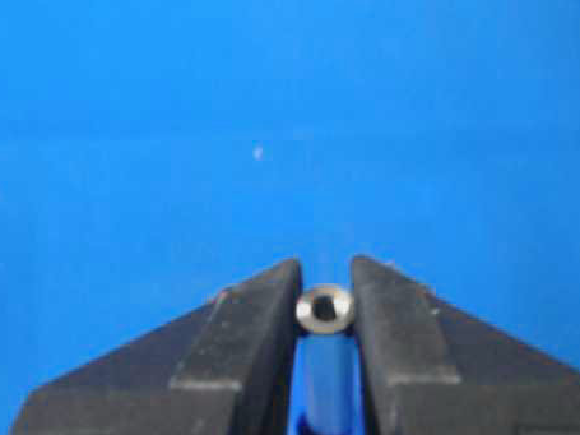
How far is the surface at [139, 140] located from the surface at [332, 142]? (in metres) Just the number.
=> 0.075
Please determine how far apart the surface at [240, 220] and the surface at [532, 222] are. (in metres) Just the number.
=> 0.108
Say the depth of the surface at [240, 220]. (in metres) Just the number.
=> 0.302
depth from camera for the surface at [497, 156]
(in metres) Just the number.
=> 0.323
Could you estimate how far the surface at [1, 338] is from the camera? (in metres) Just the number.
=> 0.272
